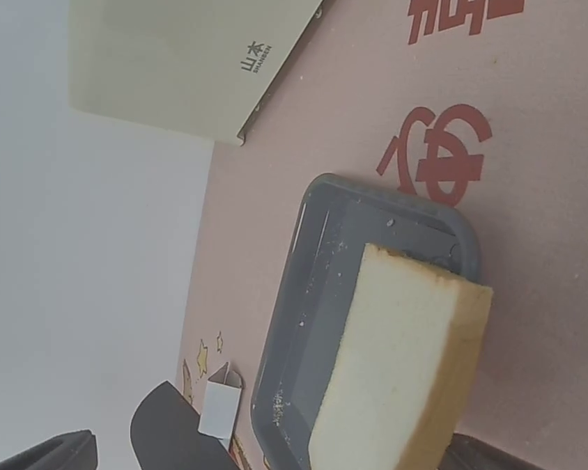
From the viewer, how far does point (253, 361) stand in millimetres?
248

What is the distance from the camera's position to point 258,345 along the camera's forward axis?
246 mm

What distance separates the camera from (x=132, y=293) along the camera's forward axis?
1.424 ft

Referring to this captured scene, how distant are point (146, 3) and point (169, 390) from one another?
0.306 metres

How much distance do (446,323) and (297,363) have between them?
132 mm

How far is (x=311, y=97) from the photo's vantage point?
22.4 cm

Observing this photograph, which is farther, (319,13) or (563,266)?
(319,13)

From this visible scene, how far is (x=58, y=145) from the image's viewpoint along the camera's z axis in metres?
0.354

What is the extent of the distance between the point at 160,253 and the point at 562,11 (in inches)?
17.32

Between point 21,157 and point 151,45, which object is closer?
point 151,45

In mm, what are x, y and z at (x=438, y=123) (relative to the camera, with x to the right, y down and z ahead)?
(55, -42, 131)

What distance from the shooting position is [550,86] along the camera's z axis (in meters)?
0.091

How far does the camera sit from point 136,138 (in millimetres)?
388

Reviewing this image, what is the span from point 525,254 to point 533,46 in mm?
65

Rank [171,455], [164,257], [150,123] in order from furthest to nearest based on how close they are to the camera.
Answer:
[164,257], [150,123], [171,455]

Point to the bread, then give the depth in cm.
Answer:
(395,397), 8.6 cm

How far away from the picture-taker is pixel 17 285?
0.368 metres

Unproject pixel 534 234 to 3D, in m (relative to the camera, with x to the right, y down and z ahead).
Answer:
(0.068, -0.001, 0.093)
